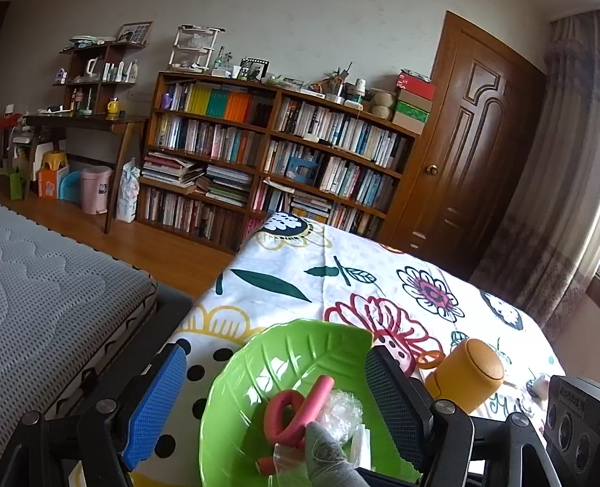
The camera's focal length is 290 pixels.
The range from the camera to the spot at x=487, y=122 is 59.7 inches.
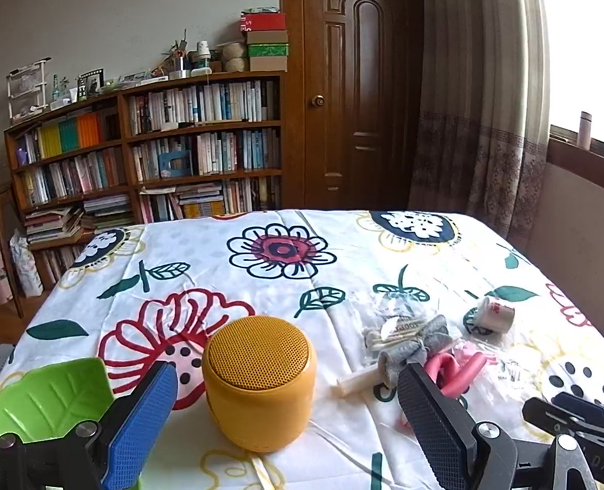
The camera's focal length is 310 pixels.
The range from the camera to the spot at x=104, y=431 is 2.4 inches.
